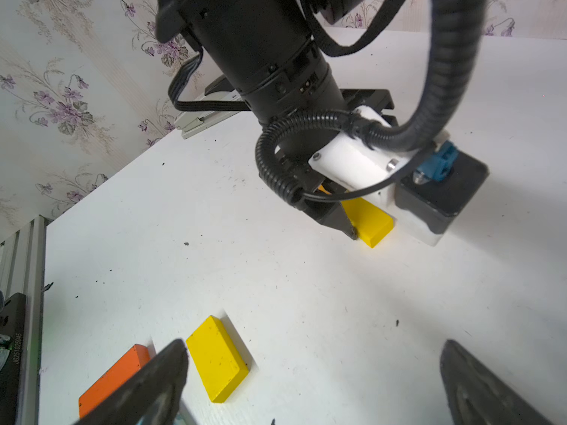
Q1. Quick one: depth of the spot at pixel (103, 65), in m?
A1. 0.519 meters.

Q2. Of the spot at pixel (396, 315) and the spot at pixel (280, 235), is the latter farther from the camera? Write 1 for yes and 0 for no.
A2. 1

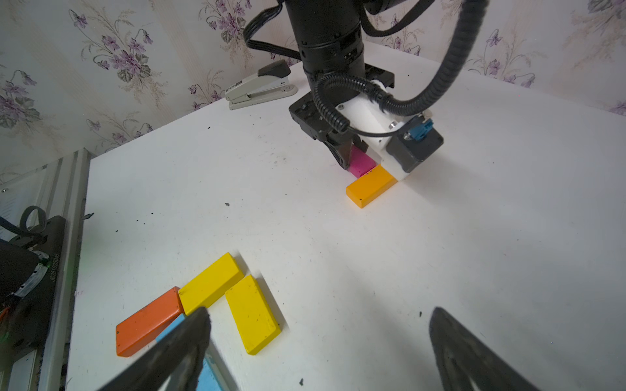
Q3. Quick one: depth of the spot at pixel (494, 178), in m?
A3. 0.269 meters.

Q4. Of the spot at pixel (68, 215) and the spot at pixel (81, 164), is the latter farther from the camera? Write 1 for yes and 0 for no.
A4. 1

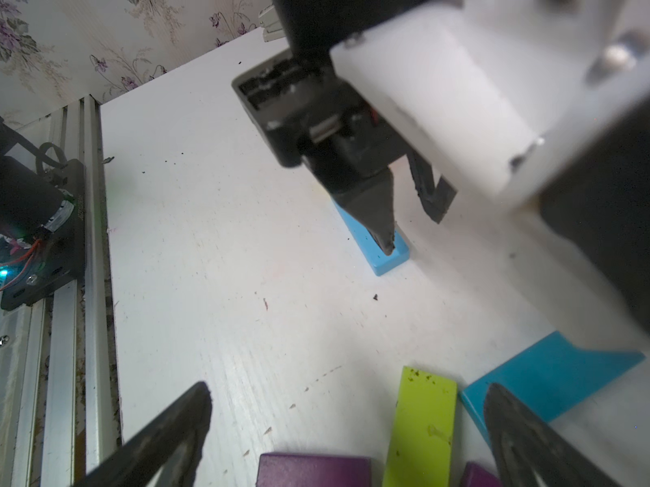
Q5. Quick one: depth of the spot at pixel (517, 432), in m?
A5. 0.073 meters.

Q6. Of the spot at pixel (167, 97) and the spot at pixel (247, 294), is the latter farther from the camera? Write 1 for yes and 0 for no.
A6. 0

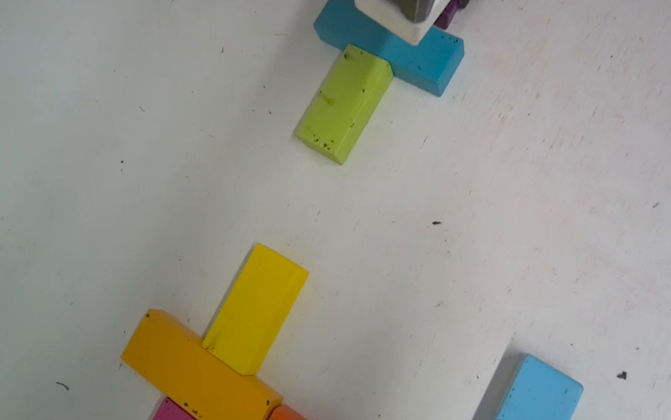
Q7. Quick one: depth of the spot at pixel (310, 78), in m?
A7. 0.288 meters.

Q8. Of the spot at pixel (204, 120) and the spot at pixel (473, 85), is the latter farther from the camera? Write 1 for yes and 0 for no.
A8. 0

